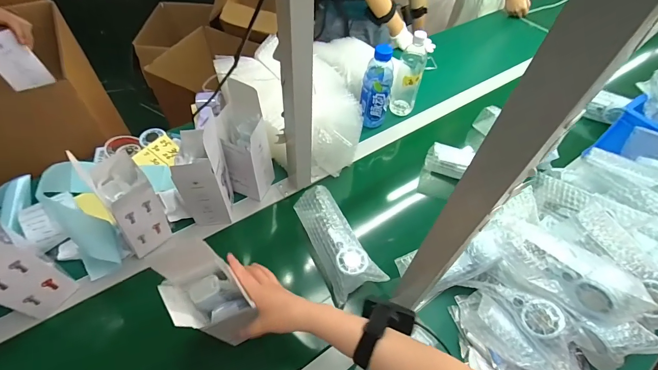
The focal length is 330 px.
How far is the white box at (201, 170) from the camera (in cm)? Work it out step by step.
Edge pixels: (188, 129), (212, 224)
True size ≈ 18.1 cm
Size in the image = √((212 - 188)² + (224 - 129)²) = 98 px
Depth = focal length · true size / size in the image = 330 · 18.1 / 98 = 60.9 cm
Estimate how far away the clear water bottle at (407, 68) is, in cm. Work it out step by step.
Edge pixels: (421, 30), (398, 116)
True size ≈ 23.3 cm
Size in the image = √((421 - 398)² + (116 - 30)²) = 89 px
Depth = focal length · true size / size in the image = 330 · 23.3 / 89 = 86.4 cm
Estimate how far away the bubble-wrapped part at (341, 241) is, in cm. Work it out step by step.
Edge pixels: (300, 197), (359, 287)
True size ≈ 20.4 cm
Size in the image = √((359 - 300)² + (287 - 197)²) = 108 px
Depth = focal length · true size / size in the image = 330 · 20.4 / 108 = 62.3 cm
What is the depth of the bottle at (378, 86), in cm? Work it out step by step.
Edge pixels: (383, 43), (371, 128)
True size ≈ 21.4 cm
Size in the image = √((383 - 371)² + (128 - 43)²) = 86 px
Depth = focal length · true size / size in the image = 330 · 21.4 / 86 = 82.1 cm
